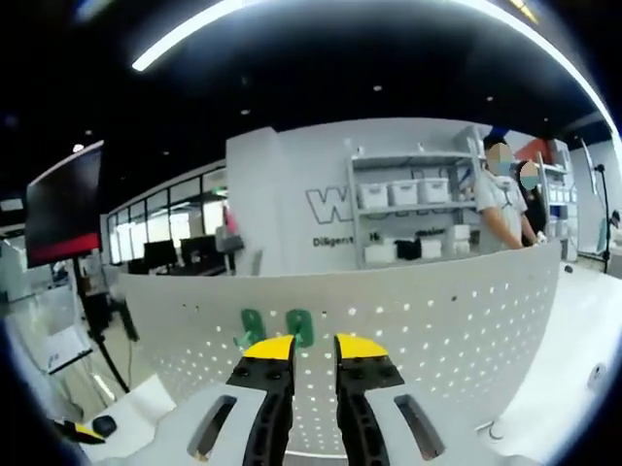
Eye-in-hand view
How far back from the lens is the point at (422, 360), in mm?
176 millimeters.
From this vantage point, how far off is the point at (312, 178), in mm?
2704 millimeters.
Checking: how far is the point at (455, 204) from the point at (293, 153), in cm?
219.7 centimeters.
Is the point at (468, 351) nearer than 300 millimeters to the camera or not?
Yes.
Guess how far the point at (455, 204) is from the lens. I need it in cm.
182.5 centimeters.
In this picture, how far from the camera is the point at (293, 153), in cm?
272.9 centimeters.
